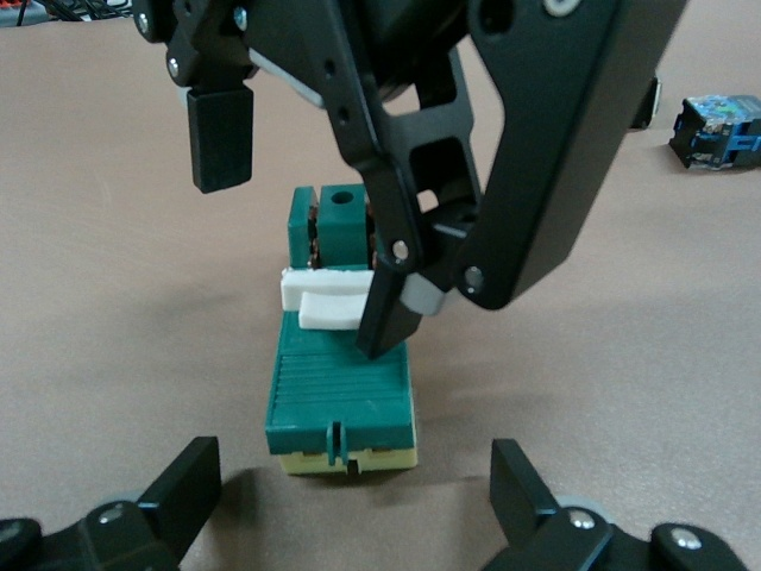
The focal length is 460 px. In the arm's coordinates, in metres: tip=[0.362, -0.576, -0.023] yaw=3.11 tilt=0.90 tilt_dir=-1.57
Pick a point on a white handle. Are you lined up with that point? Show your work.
White handle: pixel (324, 299)
Going straight down, the gripper lands at: (355, 465)
Gap right in the image ≈ -0.005 m
Gap up in the image ≈ 0.027 m
Image right, in the arm's axes = (cos(yaw), sin(yaw)) = (cos(3.11), sin(3.11)) = (-1.000, 0.032)
Image up, in the arm's axes = (-sin(yaw), cos(yaw)) = (-0.032, -1.000)
Move = gap right · image right + gap up · image up = -0.005 · (-1.000, 0.032) + 0.027 · (-0.032, -1.000) = (0.004, -0.027) m
New position = tip + move = (0.362, -0.576) + (0.004, -0.027) = (0.366, -0.603) m
Distance to move = √(0.004² + (-0.027)²) = 0.027 m
Lined up (within 0.02 m)? 0.027 ≥ 0.02, so no
